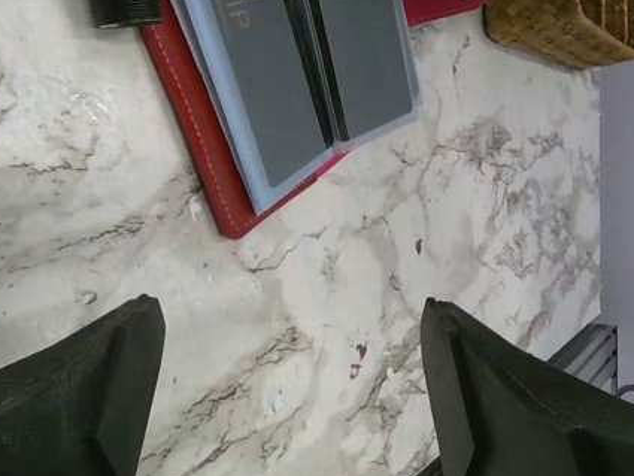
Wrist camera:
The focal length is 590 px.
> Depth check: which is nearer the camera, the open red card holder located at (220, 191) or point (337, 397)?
the open red card holder located at (220, 191)
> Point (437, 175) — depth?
36.7 cm
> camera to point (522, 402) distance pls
8.3 cm
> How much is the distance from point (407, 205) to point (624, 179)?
49.0 cm
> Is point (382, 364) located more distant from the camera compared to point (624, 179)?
no
